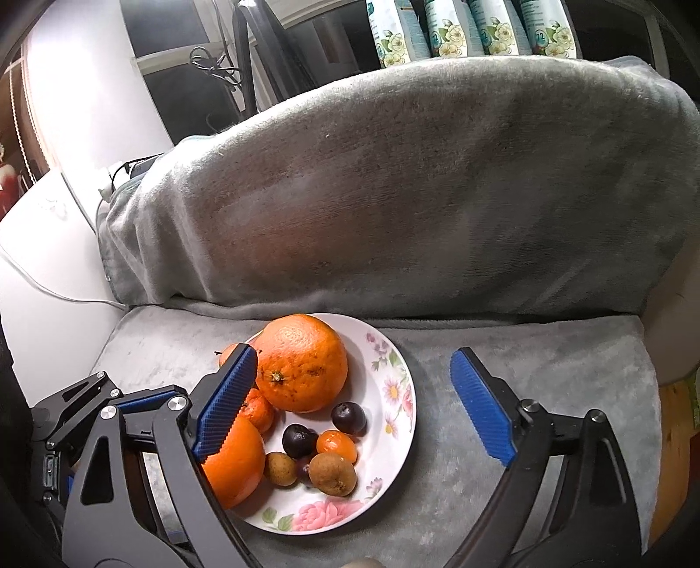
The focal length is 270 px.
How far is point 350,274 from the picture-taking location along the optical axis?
0.222 m

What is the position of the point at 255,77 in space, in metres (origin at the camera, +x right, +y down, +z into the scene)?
(-0.356, -0.741, 0.753)

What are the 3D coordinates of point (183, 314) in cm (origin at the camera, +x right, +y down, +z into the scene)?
(-26.4, 6.1, 36.2)

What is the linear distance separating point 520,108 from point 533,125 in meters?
0.012

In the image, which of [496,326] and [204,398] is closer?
[204,398]

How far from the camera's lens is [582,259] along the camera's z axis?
13.3 centimetres

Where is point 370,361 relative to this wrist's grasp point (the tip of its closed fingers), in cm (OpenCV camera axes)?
(1.3, 2.6, 6.2)

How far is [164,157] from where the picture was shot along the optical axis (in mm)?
232

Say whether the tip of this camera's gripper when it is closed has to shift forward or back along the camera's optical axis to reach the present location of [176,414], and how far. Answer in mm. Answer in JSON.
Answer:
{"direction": "back", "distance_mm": 67}

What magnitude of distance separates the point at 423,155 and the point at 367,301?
137mm

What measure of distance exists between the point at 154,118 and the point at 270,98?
489mm

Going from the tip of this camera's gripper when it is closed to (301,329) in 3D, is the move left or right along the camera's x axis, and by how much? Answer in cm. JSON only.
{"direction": "left", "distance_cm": 3.5}

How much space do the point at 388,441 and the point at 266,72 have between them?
1.130 metres

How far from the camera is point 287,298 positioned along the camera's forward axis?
278mm

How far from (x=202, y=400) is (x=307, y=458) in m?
0.111

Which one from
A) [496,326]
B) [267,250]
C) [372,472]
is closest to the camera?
[372,472]

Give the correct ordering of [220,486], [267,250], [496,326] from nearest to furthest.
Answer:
[220,486] < [496,326] < [267,250]

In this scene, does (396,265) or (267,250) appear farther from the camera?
(267,250)

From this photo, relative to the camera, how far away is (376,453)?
14.0 cm

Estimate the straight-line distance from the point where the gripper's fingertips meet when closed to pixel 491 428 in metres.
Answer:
0.075

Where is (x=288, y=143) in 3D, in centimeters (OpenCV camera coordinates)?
(-4.0, -8.4, 15.2)

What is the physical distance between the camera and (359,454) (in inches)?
5.95

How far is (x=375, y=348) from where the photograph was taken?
192 millimetres

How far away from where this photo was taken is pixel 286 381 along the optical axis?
0.163m

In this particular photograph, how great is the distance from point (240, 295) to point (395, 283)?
0.186 m

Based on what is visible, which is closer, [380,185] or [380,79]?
[380,79]

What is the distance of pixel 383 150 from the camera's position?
0.139 m
